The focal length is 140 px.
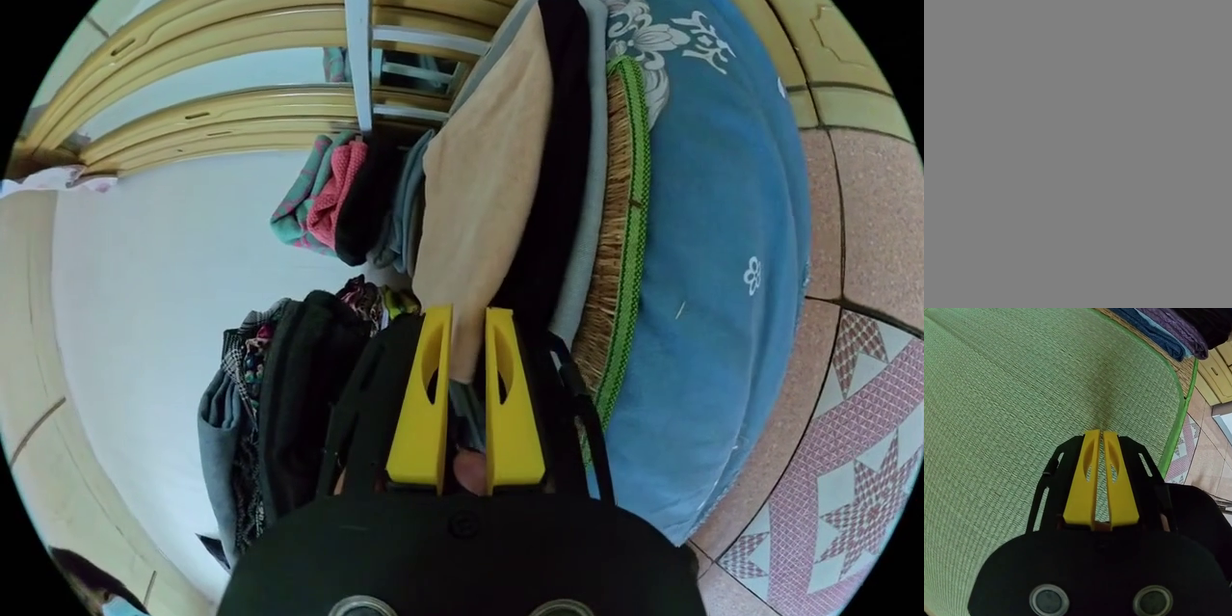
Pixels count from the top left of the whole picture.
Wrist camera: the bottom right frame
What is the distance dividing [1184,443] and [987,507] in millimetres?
1659

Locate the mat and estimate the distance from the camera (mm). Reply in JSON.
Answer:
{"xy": [982, 402], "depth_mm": 232}

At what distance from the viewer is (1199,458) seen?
52.71 inches

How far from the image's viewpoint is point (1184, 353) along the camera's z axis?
268 millimetres

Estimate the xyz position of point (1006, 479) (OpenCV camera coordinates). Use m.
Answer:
(-0.128, 0.033, 0.249)

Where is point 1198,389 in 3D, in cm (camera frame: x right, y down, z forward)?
(148.4, -85.3, 121.5)

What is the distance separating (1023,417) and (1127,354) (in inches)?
11.10

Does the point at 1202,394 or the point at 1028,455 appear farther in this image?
the point at 1202,394

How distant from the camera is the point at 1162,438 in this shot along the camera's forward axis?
0.29 metres

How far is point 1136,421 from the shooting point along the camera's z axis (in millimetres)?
282

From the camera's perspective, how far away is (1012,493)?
252 mm

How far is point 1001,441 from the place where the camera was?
244 millimetres

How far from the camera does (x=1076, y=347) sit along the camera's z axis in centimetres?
25.3

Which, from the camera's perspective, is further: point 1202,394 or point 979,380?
point 1202,394

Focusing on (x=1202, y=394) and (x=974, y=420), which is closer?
(x=974, y=420)

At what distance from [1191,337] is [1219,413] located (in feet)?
5.88

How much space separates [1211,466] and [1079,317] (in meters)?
2.19

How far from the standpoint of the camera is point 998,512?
0.25m
